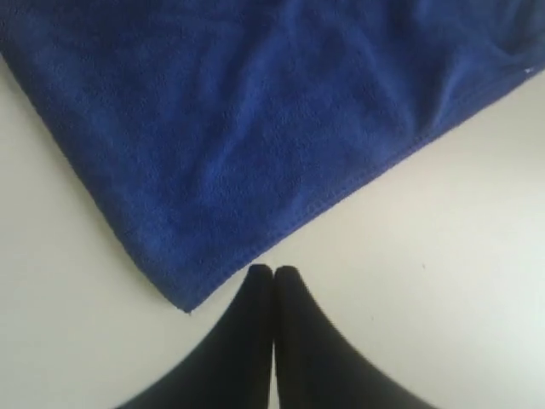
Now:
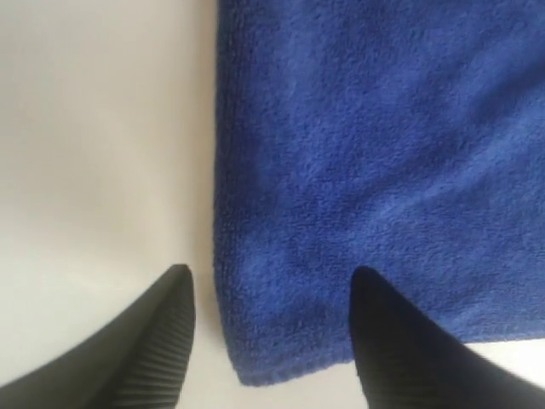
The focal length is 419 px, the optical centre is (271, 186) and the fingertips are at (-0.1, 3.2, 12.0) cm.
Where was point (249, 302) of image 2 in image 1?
[160, 265]
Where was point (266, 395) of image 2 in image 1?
[203, 311]
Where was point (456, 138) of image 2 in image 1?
[220, 114]
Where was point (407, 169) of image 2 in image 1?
[206, 144]
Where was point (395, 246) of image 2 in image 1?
[230, 189]
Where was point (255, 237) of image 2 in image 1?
[142, 229]
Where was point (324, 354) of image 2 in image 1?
[224, 269]
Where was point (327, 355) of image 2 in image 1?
[226, 269]
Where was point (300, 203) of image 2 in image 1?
[159, 197]
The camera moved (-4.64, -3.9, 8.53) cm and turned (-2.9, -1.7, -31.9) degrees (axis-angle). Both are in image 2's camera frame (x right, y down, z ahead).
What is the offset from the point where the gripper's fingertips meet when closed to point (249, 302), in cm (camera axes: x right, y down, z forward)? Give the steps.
Match in image 1: (160, 265)
Lens distortion: small
With the camera's turn undone = (160, 265) rotated by (2.9, 1.7, 31.9) degrees = (154, 178)
Disparity in y = 178 - 302 = -124 px
Pixels from centre = 178 - 186 = -8 px
Depth = (focal length * move down - pixels from centre * move ahead) / disparity = (419 * (-3.9) - (-8) * 8.53) / (-124) = (-1634.1 - (-68.24)) / (-124) = -1565.86 / (-124) = 12.6 cm
Right of the camera = (x - centre x) * depth / focal length = (249 - 271) * 12.6 / 419 = -0.7 cm
Down from the camera = (y - centre y) * depth / focal length = (302 - 186) * 12.6 / 419 = 3.5 cm
Offset = (right, down, depth) - fingertips = (-0.7, 3.5, 12.6) - (-0.1, 3.2, 12.0) = (-0.6, 0.3, 0.6) cm
Is that point where the fingertips would close? yes
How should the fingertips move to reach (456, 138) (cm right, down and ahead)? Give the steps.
Match in image 1: (220, 114)
Lens distortion: small
With the camera's turn undone = (220, 114) rotated by (2.9, 1.7, 31.9) degrees = (283, 80)
Disparity in x = 283 - 456 = -173 px
Pixels from centre = 283 - 271 = 12 px
Depth = (focal length * move right - pixels from centre * move ahead) / disparity = (419 * (-4.64) - 12 * 8.53) / (-173) = (-1944.16 - 102.36) / (-173) = -2046.52 / (-173) = 11.8 cm
Right of the camera = (x - centre x) * depth / focal length = (456 - 271) * 11.8 / 419 = 5.2 cm
Down from the camera = (y - centre y) * depth / focal length = (138 - 186) * 11.8 / 419 = -1.4 cm
Offset = (right, down, depth) - fingertips = (5.2, -1.4, 11.8) - (-0.1, 3.2, 12.0) = (5.3, -4.6, -0.2) cm
Is that point where the fingertips would close? no
